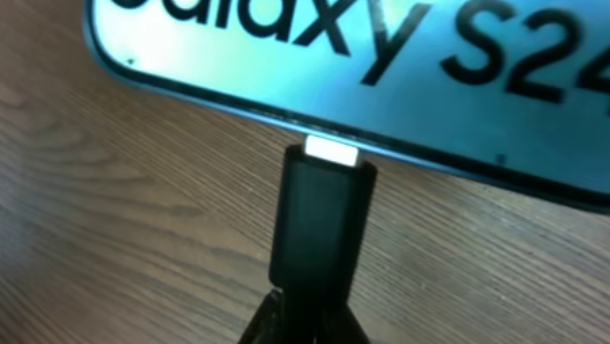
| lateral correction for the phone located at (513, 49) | right |
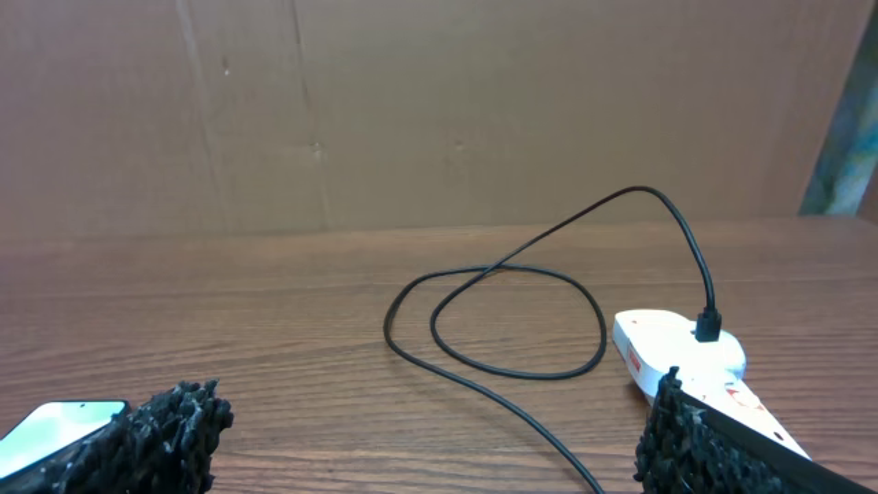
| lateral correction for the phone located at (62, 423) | left |
